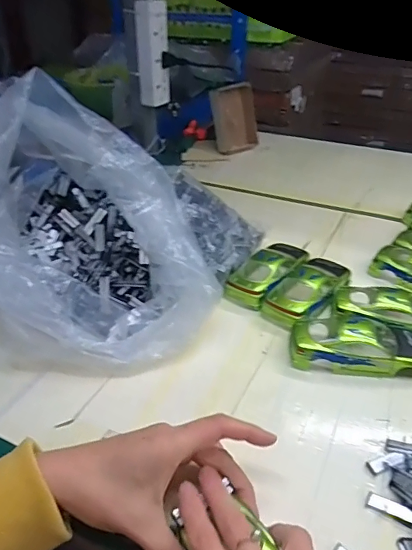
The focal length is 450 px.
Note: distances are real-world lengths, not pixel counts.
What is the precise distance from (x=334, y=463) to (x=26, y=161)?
445 mm

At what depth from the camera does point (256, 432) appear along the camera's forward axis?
29.0 centimetres

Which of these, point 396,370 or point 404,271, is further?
point 404,271

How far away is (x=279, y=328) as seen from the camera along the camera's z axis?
461 mm

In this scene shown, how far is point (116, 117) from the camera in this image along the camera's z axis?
84.9 centimetres

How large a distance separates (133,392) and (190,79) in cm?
86.3

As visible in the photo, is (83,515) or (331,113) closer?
(83,515)

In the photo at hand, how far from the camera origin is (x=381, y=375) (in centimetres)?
40.7

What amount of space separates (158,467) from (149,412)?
0.358 ft

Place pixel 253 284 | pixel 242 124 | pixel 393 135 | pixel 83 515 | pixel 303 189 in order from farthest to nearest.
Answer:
pixel 393 135 > pixel 242 124 > pixel 303 189 > pixel 253 284 > pixel 83 515

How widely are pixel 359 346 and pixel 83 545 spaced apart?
2.233 feet

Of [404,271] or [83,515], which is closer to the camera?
[83,515]

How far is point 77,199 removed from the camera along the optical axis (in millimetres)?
533

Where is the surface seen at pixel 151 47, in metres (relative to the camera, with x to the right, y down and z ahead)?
(-0.090, -0.373, 0.741)

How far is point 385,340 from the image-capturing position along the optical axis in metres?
0.406

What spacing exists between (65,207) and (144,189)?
0.433 feet

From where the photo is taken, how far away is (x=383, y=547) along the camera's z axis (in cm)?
28.5

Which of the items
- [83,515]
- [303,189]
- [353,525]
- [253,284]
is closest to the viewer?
[83,515]

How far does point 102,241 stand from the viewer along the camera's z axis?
0.519 meters

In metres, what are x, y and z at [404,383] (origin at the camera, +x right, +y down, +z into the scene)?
(0.176, 0.096, 0.400)

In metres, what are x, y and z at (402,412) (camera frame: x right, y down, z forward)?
(0.164, 0.114, 0.376)

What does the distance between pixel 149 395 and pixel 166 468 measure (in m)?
0.119

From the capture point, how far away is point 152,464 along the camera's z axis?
0.270 m
